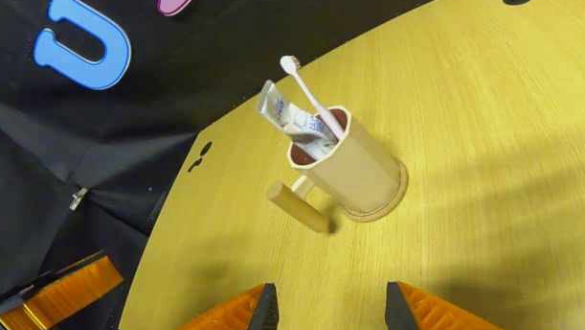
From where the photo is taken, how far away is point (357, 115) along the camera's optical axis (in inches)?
17.65

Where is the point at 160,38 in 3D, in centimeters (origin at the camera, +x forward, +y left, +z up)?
(62.9, 32.2, 33.6)

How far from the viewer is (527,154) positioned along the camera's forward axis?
21.4 centimetres

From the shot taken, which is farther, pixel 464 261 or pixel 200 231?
pixel 200 231

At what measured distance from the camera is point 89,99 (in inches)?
31.45

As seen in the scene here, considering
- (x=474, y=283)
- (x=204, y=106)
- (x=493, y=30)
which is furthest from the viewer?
(x=204, y=106)

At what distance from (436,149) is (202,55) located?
0.603 m

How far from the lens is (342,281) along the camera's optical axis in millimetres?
287

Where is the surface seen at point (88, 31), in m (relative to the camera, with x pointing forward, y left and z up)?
(0.580, 0.527, 0.372)

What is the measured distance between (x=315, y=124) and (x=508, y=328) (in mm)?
260

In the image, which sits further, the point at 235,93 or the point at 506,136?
the point at 235,93

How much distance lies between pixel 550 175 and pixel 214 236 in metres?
0.516

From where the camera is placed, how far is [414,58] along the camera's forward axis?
0.430 meters

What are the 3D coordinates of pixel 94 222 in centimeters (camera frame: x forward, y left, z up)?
(110.1, 85.6, -28.2)

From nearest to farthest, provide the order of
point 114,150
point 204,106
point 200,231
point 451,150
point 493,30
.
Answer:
point 451,150, point 493,30, point 200,231, point 204,106, point 114,150

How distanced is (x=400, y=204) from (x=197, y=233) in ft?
1.448

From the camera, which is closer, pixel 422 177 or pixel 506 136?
pixel 506 136

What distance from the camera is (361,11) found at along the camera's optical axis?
548 mm

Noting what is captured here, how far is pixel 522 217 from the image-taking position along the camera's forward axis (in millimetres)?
190

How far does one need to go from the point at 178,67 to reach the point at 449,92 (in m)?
0.646

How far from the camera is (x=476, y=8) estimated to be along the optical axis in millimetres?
383

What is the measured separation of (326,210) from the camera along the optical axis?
372mm

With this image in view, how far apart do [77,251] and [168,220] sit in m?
0.590
